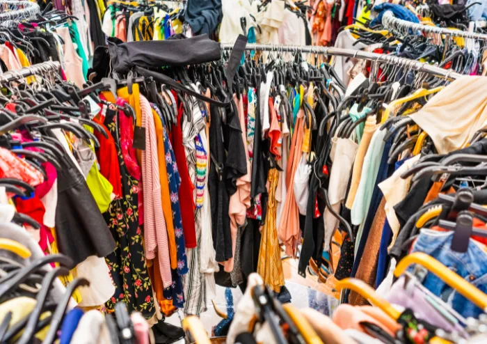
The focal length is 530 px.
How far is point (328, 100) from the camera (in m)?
2.784
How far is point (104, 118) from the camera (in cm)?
232.7
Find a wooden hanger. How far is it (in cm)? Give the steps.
Pixel: (368, 295)
Opposite edges: (342, 279), (400, 314)
Apparent span = √((400 - 342)² + (314 - 279)²) = 68 px
Real span ≈ 18.2 cm
Distance = focal length × real span / apparent span = 530 × 18.2 / 68 = 141.9 cm
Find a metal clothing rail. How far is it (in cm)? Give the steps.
Pixel: (352, 53)
Opposite edges: (222, 43), (460, 74)
Apparent span = √((460 - 222)² + (74 - 43)²) = 240 px
Real span ≈ 123.0 cm
Distance = focal length × real span / apparent span = 530 × 123.0 / 240 = 271.6 cm
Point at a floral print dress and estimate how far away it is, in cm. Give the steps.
Pixel: (128, 240)
Opposite edges: (113, 111), (134, 309)
Apparent span = √((134 - 113)² + (309 - 111)²) = 199 px
Real span ≈ 95.6 cm
Distance = focal length × real span / apparent span = 530 × 95.6 / 199 = 254.6 cm
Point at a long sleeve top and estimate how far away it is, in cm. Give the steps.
Pixel: (153, 198)
Opposite edges: (143, 97), (164, 286)
Apparent span = √((164 - 143)² + (286 - 97)²) = 190 px
Real span ≈ 90.7 cm
Distance = focal length × real span / apparent span = 530 × 90.7 / 190 = 253.0 cm
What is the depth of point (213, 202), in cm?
282.2
